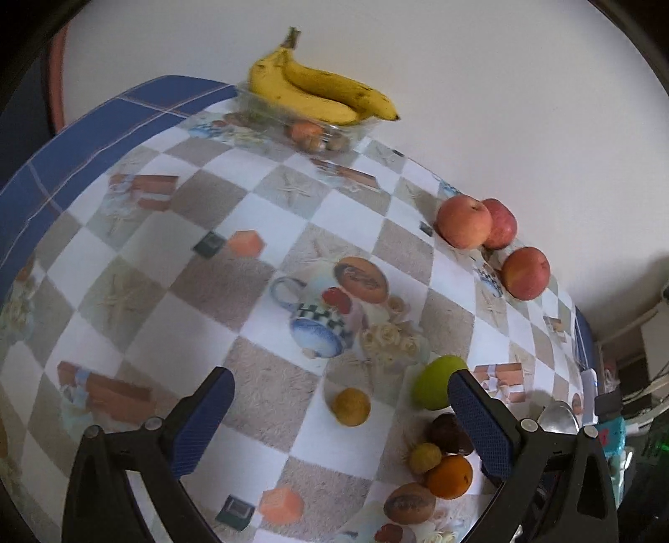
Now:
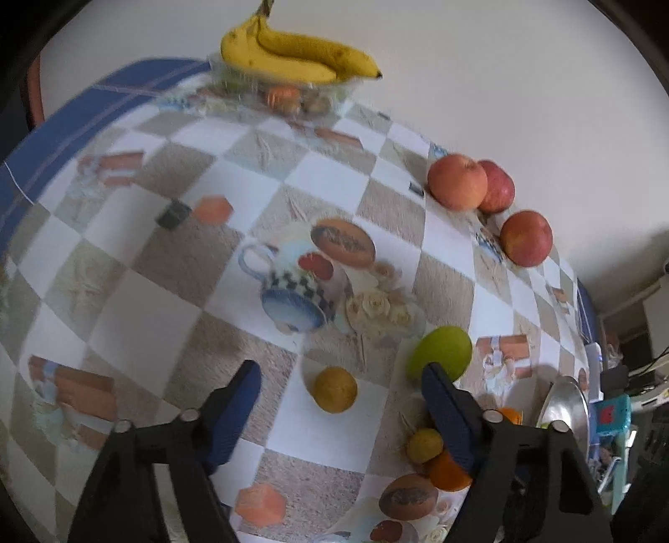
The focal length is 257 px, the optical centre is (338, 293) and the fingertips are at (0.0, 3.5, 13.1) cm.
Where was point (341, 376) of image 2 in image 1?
[357, 396]
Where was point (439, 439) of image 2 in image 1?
[438, 452]
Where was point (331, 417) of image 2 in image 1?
[347, 430]
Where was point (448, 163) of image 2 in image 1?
[456, 205]
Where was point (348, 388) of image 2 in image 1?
[362, 406]
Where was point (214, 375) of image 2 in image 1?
[247, 392]
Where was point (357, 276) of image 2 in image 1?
[372, 310]
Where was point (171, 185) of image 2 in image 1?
[205, 215]
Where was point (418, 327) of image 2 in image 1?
[423, 356]
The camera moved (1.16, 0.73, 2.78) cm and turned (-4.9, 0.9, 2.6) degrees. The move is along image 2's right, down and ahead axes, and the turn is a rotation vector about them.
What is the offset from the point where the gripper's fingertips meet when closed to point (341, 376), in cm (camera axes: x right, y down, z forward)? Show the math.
Match in image 1: (357, 396)
Lens distortion: too large to triangulate
Estimated depth ≈ 13.7 cm
Right of the camera ≈ 0.1 cm
Down from the camera ≈ 4.6 cm
Offset = (right, down, depth) - fingertips = (0.1, 4.6, 13.7) - (0.0, 3.5, 13.1) = (0.1, 1.1, 0.6) cm
Would the fingertips close on that exact spot? maybe
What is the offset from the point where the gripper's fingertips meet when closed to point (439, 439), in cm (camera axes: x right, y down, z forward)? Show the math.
Match in image 1: (438, 452)
Lens distortion: too large to triangulate
Estimated depth ≈ 14.1 cm
Right of the camera ≈ 6.7 cm
Down from the camera ≈ 9.6 cm
Offset = (right, down, depth) - fingertips = (6.7, 9.6, 14.1) - (0.0, 3.5, 13.1) = (6.7, 6.1, 1.0) cm
Would the fingertips close on that exact spot? no
